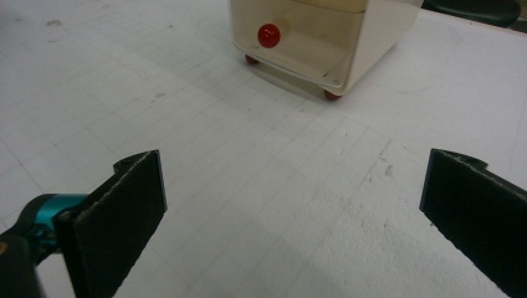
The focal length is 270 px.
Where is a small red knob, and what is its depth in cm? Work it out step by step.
Location: (270, 31)
Edges: (257, 36), (280, 36)
Size in pixels = 280 − 257 = 23 px
Actual size ≈ 1.6 cm
Depth = focal length × actual size / size in pixels = 270 × 1.6 / 23 = 18.8 cm
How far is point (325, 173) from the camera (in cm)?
18.4
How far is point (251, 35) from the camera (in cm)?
23.4
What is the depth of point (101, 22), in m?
0.346
